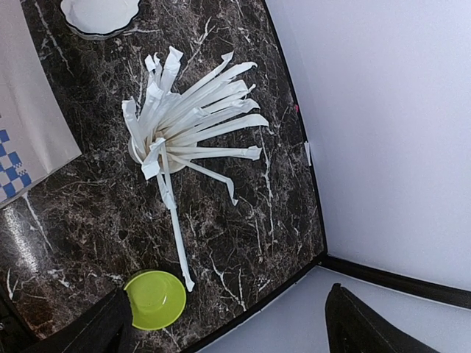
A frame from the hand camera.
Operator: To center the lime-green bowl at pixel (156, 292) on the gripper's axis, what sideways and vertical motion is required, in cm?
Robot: left by 12.9 cm, down by 26.8 cm
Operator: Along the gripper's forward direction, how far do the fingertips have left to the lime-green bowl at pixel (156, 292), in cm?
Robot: 21.1 cm
